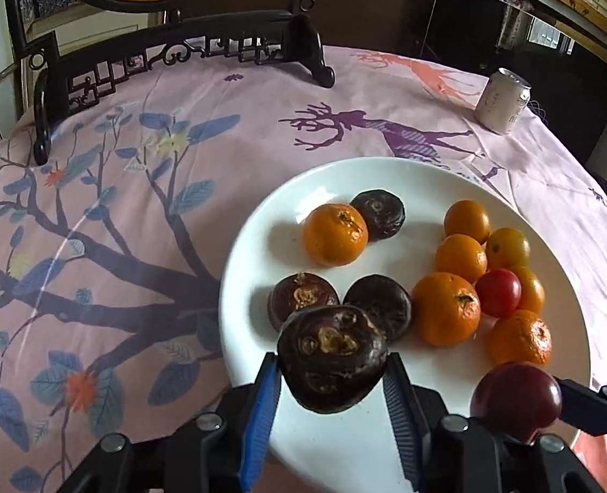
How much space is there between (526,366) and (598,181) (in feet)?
5.014

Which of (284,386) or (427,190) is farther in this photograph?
(427,190)

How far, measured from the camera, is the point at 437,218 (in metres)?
0.255

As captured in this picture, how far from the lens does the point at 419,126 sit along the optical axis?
363mm

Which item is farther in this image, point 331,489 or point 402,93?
point 402,93

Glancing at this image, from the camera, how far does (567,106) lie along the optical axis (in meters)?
1.171

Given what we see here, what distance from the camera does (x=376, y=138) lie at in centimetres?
32.6

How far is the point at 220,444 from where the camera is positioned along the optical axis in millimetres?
71

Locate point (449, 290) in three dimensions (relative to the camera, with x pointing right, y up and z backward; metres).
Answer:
(0.081, -0.024, -0.169)

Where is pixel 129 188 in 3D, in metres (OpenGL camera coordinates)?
(-0.152, 0.053, -0.257)

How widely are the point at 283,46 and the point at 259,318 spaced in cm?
40.8

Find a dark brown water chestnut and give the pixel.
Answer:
[331,360]

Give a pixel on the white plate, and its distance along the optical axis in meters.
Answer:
[347,457], 0.138 meters

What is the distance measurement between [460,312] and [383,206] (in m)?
0.094

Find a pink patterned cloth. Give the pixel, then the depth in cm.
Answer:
(116, 204), 24.6 cm

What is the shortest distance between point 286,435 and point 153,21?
119.6 centimetres

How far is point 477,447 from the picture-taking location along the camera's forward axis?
0.196 ft

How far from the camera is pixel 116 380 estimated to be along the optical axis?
0.525 ft

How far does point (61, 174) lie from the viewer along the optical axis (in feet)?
0.884

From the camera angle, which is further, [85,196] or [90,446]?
[85,196]
